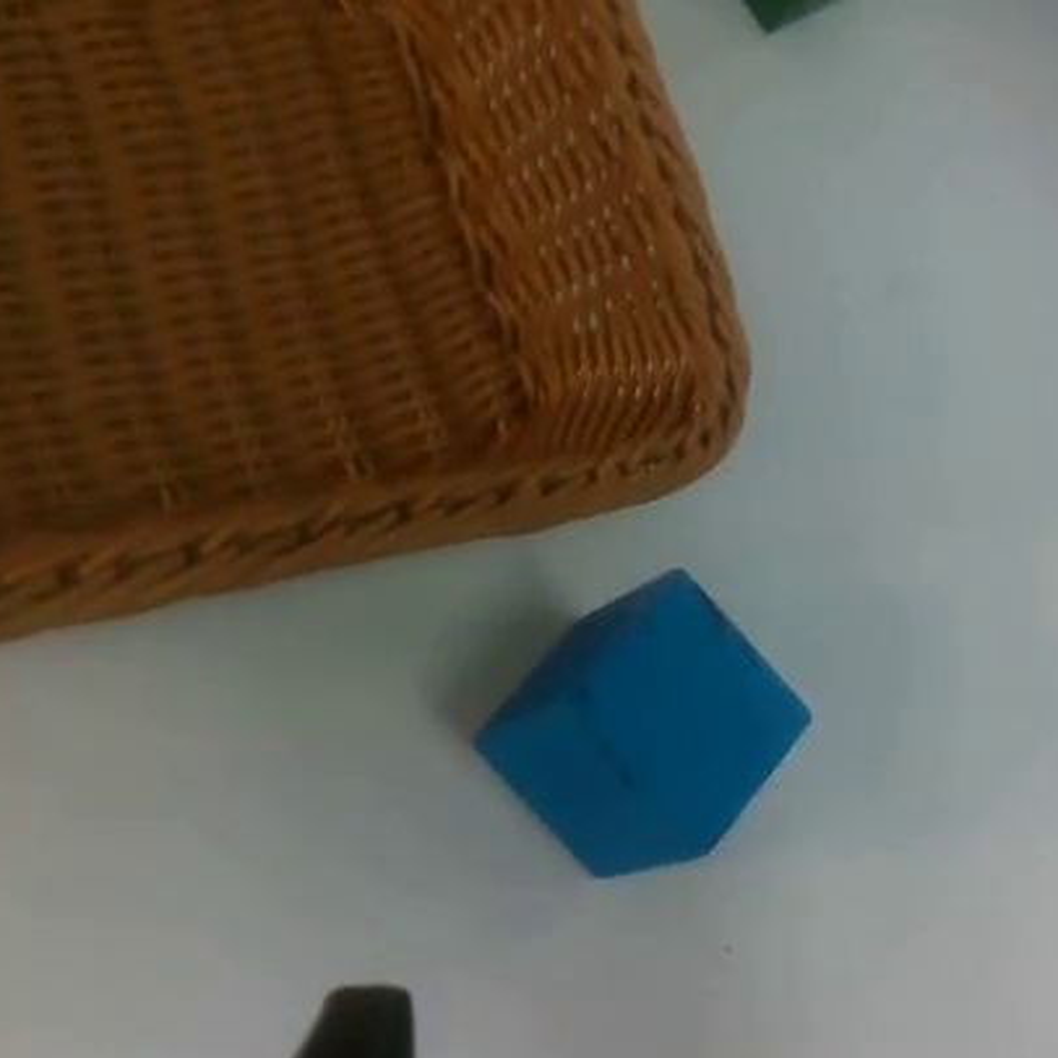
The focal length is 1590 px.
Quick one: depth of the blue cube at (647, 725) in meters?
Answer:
0.357 meters
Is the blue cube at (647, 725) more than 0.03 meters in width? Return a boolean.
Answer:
true
